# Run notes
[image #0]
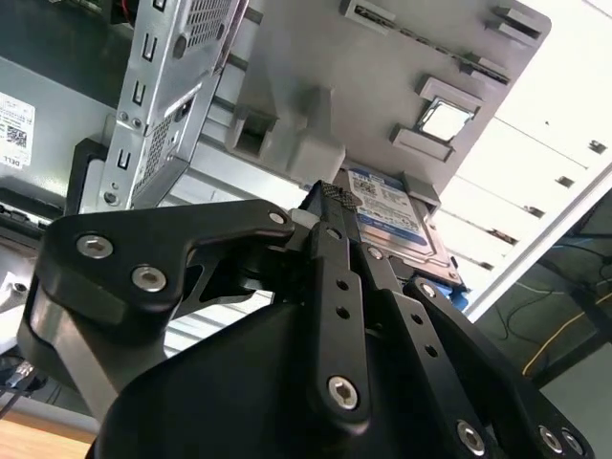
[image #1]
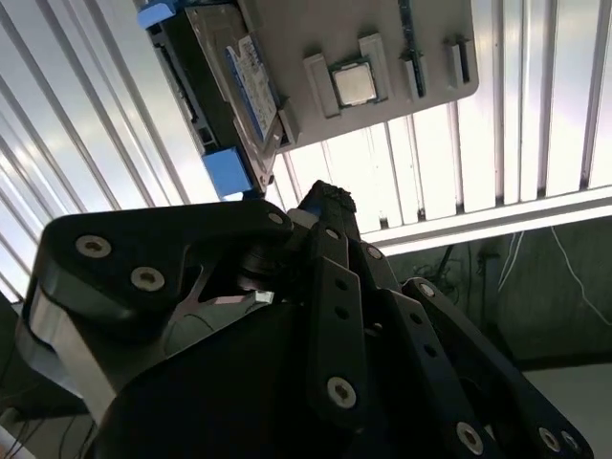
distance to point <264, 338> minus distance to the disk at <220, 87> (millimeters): -118
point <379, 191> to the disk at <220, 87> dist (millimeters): 235
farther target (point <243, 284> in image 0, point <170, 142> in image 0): point <170, 142> in image 0
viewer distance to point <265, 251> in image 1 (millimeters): 108
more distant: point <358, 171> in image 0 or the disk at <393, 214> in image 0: point <358, 171> in image 0
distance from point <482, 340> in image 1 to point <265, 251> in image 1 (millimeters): 65
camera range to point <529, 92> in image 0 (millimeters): 334
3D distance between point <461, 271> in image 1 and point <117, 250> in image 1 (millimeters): 1538
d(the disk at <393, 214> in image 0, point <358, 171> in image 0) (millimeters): 66
